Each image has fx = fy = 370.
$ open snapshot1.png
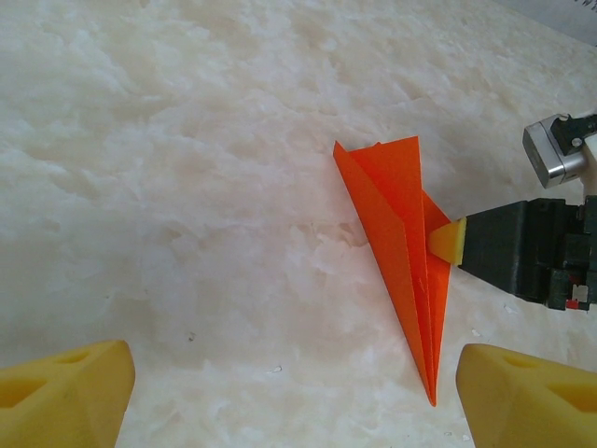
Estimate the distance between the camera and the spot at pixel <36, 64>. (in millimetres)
246 mm
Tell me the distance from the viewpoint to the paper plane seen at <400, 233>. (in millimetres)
261 mm
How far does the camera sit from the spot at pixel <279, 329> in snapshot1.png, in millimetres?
242 mm
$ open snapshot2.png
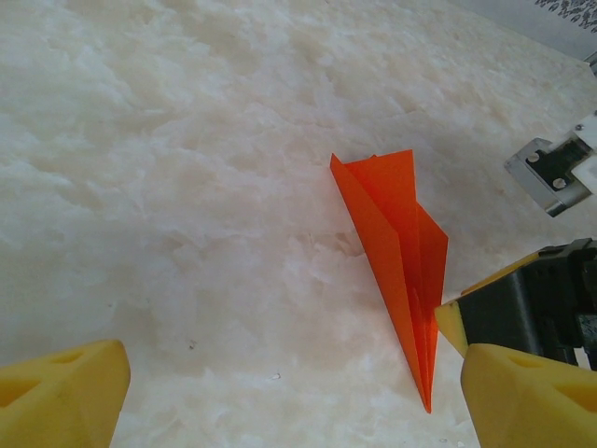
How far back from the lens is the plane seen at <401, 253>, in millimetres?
287 mm
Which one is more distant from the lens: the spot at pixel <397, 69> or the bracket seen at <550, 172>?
the spot at pixel <397, 69>
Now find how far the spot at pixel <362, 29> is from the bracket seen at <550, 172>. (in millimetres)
326 mm
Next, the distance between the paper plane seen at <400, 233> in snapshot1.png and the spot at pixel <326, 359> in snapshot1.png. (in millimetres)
101 mm
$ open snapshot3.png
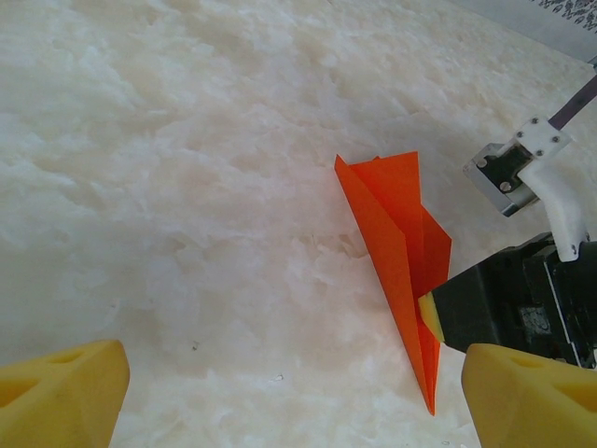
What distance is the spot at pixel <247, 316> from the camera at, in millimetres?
244 mm
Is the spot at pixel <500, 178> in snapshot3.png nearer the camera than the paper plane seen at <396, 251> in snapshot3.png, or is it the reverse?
the spot at pixel <500, 178> in snapshot3.png
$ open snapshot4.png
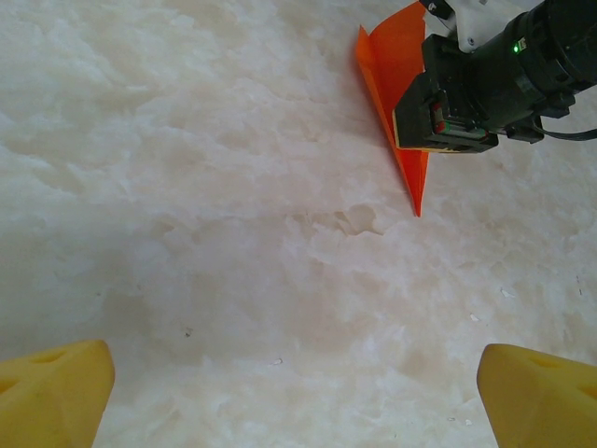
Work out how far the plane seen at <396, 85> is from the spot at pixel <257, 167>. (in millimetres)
164 mm
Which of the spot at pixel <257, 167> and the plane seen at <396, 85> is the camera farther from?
the plane seen at <396, 85>
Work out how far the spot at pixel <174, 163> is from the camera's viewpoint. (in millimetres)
250 mm
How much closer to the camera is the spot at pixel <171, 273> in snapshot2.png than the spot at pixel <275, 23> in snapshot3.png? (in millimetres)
139 mm
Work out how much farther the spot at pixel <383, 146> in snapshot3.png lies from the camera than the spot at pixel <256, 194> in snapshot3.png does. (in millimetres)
81 mm
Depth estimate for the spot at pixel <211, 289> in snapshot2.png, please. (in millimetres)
243 mm
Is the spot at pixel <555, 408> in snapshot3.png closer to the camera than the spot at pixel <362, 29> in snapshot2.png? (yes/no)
yes
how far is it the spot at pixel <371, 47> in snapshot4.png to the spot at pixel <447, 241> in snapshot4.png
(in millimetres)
205 mm
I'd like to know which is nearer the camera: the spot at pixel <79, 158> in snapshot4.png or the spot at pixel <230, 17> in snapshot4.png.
the spot at pixel <79, 158> in snapshot4.png
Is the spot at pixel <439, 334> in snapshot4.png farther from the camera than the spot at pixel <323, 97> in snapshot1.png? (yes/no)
no
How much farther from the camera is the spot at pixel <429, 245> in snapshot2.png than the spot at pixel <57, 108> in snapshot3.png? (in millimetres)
71 mm
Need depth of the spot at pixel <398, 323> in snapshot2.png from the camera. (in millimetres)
282 mm
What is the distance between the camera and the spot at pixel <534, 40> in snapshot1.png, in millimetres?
581 mm
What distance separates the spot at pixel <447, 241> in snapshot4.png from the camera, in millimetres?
327 mm
